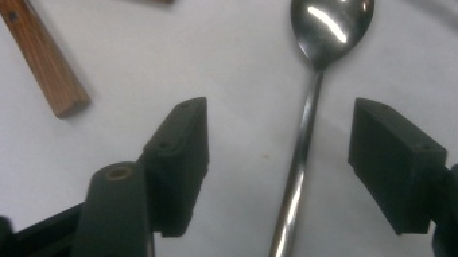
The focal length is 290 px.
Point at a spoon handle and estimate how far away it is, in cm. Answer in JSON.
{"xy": [282, 242], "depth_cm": 13.0}
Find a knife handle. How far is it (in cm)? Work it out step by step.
Position in the image: (63, 92)
Endpoints: (17, 43), (45, 29)
Size in the image = √((45 − 17)² + (43 − 29)²) = 31 px
Real size ≈ 1.5 cm
Distance from the camera = focal length × real size / size in the image = 290 × 1.5 / 31 = 14.0 cm
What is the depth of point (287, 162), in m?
0.135
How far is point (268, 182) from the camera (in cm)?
13.5
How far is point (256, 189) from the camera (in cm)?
13.6
